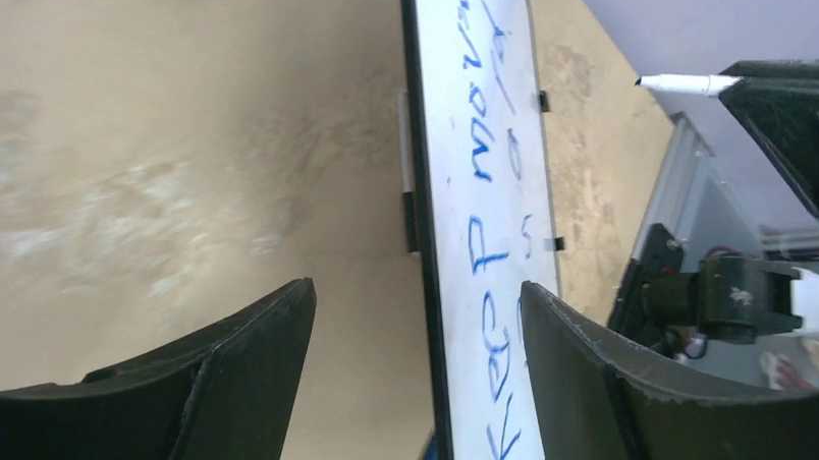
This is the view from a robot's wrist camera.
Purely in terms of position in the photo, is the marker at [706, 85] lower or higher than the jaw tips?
higher
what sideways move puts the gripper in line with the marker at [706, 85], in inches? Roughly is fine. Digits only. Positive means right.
+5
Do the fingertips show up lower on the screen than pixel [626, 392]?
no
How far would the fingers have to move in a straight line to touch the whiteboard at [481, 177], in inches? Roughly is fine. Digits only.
4
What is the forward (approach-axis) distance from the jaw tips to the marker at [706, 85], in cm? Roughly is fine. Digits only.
10
